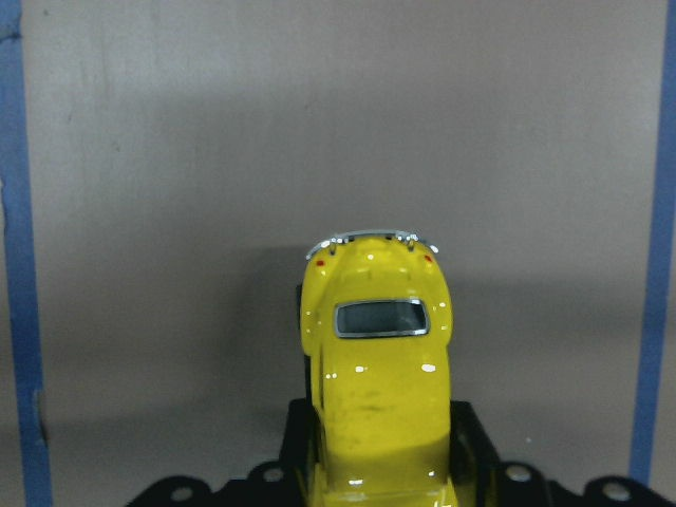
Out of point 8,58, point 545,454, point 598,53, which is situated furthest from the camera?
point 545,454

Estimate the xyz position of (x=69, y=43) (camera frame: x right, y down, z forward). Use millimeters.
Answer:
(-95, -73, 169)

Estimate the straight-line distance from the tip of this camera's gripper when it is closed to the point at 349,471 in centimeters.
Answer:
3.0

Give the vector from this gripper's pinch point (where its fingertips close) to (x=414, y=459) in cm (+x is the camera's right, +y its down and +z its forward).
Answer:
(0.7, -0.3, -2.9)

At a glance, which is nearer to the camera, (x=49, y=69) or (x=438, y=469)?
(x=438, y=469)

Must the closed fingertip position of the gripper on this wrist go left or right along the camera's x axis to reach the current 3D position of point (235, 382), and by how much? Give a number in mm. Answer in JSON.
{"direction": "left", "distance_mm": 55}

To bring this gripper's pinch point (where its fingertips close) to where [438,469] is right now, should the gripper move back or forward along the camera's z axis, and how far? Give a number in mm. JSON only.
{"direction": "back", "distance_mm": 26}

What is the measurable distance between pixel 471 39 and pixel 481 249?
0.262ft

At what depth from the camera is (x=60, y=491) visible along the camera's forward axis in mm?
195

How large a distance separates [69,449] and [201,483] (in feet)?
0.39

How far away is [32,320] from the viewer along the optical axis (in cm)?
18.2

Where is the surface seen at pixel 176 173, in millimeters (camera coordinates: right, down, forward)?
(-61, -29, 179)

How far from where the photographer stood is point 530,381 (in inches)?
8.18

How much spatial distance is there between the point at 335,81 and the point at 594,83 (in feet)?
0.33

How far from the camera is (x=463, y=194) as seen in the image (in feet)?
0.63

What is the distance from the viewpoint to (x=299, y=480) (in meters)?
0.11

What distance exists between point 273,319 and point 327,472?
7.0 cm

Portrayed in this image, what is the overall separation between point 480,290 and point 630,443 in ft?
0.34

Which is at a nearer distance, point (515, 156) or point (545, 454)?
point (515, 156)

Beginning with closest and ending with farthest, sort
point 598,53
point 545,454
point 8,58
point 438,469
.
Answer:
point 438,469 < point 8,58 < point 598,53 < point 545,454

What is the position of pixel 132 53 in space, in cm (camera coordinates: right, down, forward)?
(-7.4, -7.0, 17.2)

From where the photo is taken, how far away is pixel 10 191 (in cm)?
17.4

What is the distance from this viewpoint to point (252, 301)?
18.9 centimetres

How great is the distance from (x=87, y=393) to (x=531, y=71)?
21.1cm

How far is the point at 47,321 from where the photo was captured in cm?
18.3

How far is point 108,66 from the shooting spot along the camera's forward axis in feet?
0.56

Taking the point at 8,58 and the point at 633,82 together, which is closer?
the point at 8,58
